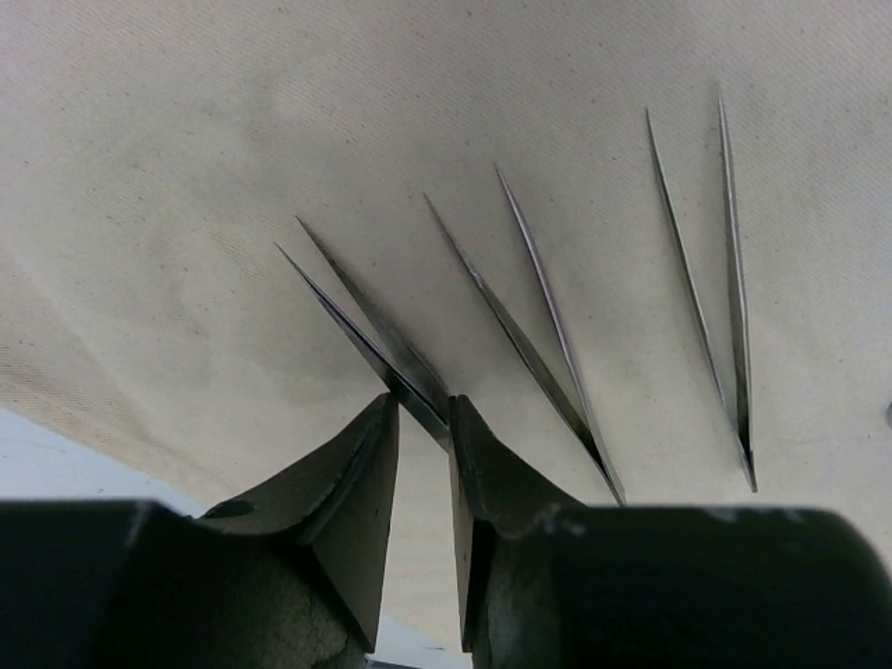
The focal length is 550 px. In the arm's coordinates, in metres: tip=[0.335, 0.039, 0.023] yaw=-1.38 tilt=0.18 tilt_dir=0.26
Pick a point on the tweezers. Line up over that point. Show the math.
Tweezers: pixel (388, 343)
Going straight down, the gripper lands at: (425, 389)
Error right in the picture ≈ -0.009 m
Error up in the picture ≈ 0.017 m
Picture right, in the arm's axes = (cos(yaw), sin(yaw)) = (cos(-1.38), sin(-1.38)) = (0.190, -0.982)
Picture up, in the arm's axes = (-sin(yaw), cos(yaw)) = (0.982, 0.190)
Move = error right × picture right + error up × picture up = -0.009 × (0.190, -0.982) + 0.017 × (0.982, 0.190) = (0.015, 0.012) m
New position = tip + move = (0.335, 0.039) + (0.015, 0.012) = (0.350, 0.051) m
Length of the move = √(0.015² + 0.012²) = 0.019 m
Lined up before the move (within 0.02 m)? 0.019 < 0.02, so yes
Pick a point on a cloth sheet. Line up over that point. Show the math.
Cloth sheet: pixel (208, 166)
Going straight down, the gripper lands at: (425, 389)
Error right in the picture ≈ -0.041 m
Error up in the picture ≈ 0.066 m
Picture right, in the arm's axes = (cos(yaw), sin(yaw)) = (cos(-1.38), sin(-1.38)) = (0.190, -0.982)
Picture up, in the arm's axes = (-sin(yaw), cos(yaw)) = (0.982, 0.190)
Move = error right × picture right + error up × picture up = -0.041 × (0.190, -0.982) + 0.066 × (0.982, 0.190) = (0.057, 0.053) m
New position = tip + move = (0.335, 0.039) + (0.057, 0.053) = (0.392, 0.092) m
Length of the move = √(0.057² + 0.053²) = 0.078 m
Lined up before the move (within 0.02 m)? 0.078 ≥ 0.02, so no
